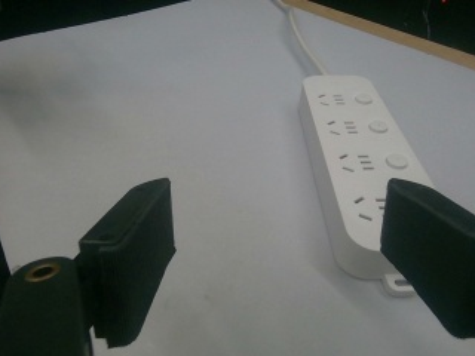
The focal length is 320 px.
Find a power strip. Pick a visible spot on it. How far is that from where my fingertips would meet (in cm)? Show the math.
Where the fingertips would meet: pixel (268, 196), depth ≈ 11.2 cm
Power strip: pixel (362, 155), depth ≈ 23.1 cm
Ahead = object depth − fingertip depth = 23.1 − 11.2 = 11.9 cm
Right of the fingertips ≈ 7.7 cm
Down from the fingertips ≈ -2.3 cm
Total distance = √(ahead² + right² + down²) = √(11.9² + 7.7² + (-2.3)²) = 14.4 cm
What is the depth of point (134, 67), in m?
0.399
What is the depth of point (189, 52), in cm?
43.0
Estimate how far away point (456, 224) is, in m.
0.073
